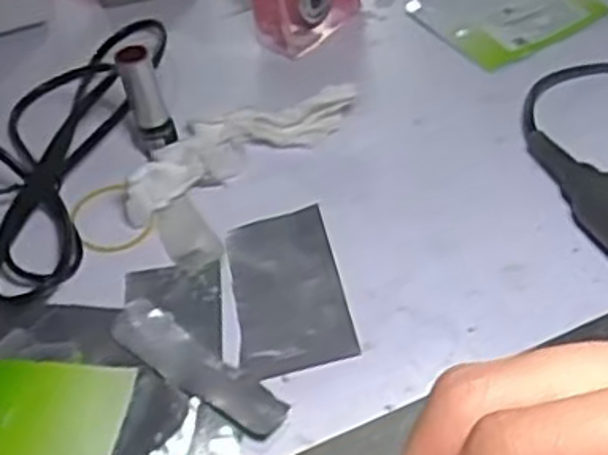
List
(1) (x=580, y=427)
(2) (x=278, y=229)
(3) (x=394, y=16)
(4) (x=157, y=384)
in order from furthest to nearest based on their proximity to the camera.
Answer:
(3) (x=394, y=16), (2) (x=278, y=229), (4) (x=157, y=384), (1) (x=580, y=427)

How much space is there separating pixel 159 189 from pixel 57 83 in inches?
4.90

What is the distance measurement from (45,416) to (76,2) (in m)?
0.31

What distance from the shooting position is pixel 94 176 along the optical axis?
0.46 meters

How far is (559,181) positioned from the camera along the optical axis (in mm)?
406

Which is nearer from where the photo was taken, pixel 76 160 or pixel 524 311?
pixel 524 311

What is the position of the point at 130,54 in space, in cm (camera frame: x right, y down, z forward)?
(-8.0, -8.0, 43.2)

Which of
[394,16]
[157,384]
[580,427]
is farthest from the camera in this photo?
[394,16]

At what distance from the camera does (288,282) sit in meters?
0.40

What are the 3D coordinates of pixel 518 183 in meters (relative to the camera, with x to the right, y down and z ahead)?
(0.101, -0.021, 0.420)

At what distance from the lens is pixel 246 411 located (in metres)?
0.35

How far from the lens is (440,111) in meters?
0.46

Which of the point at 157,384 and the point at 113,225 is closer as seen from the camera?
the point at 157,384

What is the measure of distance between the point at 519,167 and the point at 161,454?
0.21m

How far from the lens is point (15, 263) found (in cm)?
41.6

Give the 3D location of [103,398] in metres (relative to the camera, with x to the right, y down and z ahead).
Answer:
(-0.076, 0.066, 0.356)

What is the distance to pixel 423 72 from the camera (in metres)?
0.48

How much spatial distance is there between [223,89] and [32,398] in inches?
8.16

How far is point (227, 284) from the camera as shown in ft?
1.31

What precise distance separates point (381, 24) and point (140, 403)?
272 millimetres

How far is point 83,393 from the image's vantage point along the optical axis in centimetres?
36.0

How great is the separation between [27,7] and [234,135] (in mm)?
198

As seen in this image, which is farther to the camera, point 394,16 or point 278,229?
point 394,16
